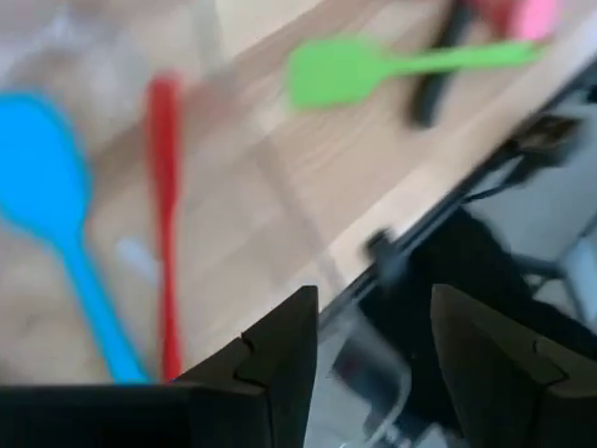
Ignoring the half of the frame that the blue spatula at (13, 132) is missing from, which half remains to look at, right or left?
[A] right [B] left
[B]
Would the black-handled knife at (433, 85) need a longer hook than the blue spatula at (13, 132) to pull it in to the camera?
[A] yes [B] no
[A]
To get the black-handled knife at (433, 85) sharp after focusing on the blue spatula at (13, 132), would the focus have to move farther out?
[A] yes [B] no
[A]
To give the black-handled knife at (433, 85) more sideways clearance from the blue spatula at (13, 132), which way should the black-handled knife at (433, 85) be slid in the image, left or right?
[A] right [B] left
[A]
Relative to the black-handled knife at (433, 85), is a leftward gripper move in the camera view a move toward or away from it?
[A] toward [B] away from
[B]
